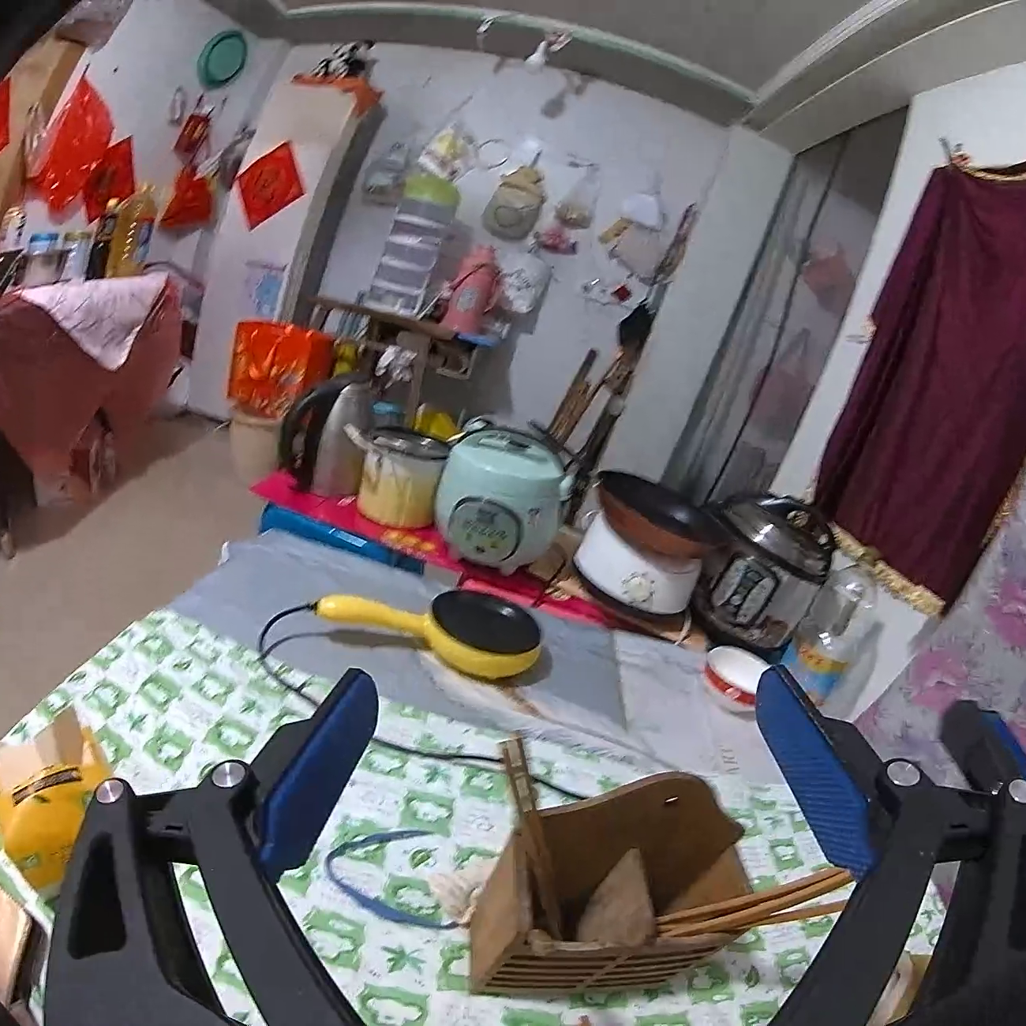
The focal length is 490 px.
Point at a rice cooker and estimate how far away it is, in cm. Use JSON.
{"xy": [499, 506], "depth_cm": 73.8}
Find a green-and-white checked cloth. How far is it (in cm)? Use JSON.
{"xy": [171, 711], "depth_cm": 30.8}
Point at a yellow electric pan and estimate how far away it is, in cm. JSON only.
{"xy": [487, 632], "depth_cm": 58.9}
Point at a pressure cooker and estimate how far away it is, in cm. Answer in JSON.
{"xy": [771, 569], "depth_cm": 80.1}
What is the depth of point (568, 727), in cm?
53.9
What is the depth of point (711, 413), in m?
2.194
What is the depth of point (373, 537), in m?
0.788
